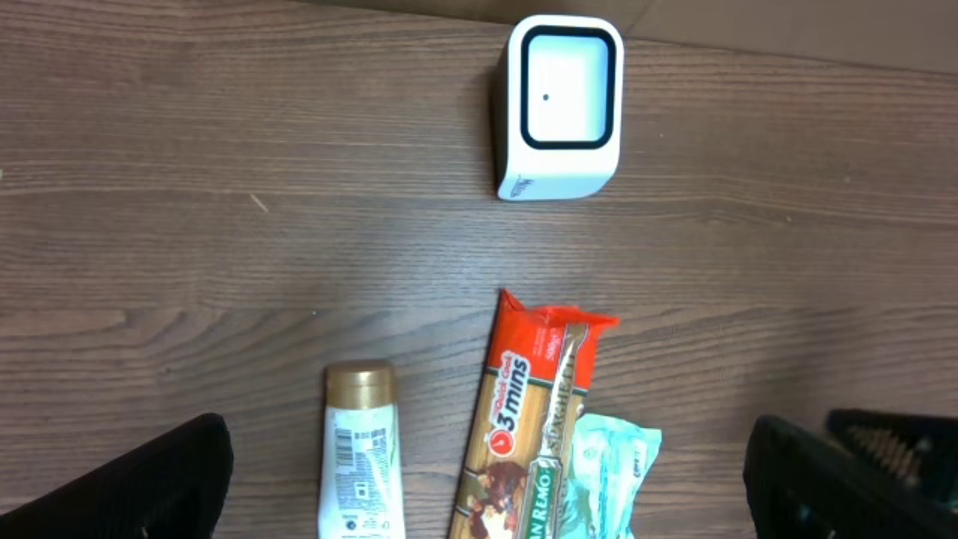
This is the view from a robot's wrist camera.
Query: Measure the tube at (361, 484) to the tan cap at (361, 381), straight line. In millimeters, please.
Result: 70
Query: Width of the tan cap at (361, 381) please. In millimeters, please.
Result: 33
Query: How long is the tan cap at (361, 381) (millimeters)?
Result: 47
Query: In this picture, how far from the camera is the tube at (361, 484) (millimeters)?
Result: 331
